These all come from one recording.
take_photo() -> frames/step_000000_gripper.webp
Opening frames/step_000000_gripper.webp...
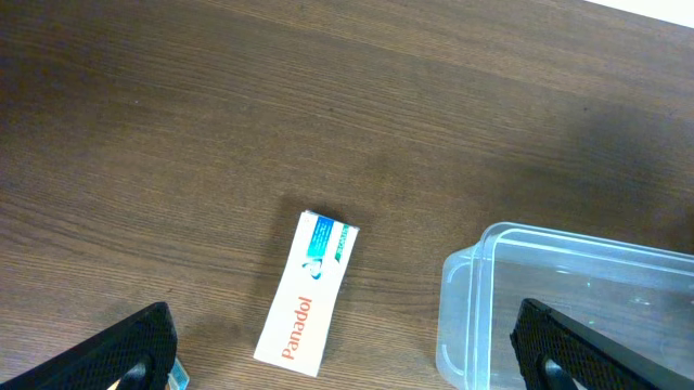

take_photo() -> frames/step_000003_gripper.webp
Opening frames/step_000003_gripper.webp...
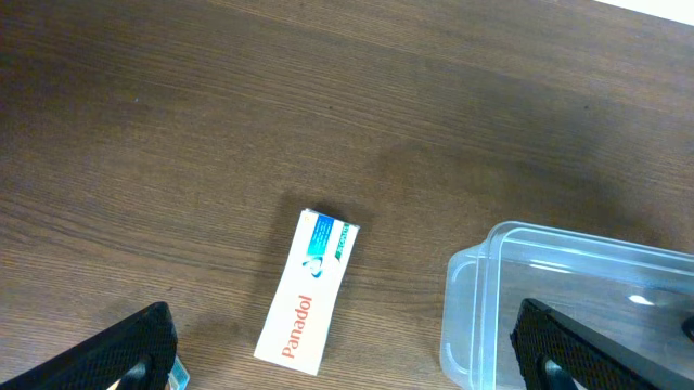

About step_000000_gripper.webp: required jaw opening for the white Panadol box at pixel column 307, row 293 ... 1.9 inches
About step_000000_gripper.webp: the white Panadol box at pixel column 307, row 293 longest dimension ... 4.8 inches
